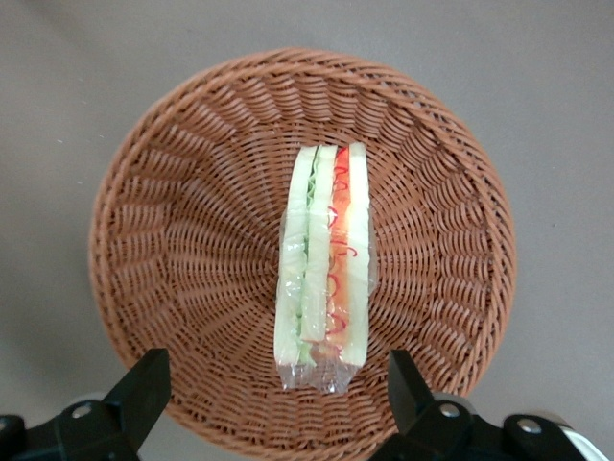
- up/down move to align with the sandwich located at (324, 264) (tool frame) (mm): 32 up
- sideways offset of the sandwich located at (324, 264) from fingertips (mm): 20 to the right
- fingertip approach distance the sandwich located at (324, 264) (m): 0.03
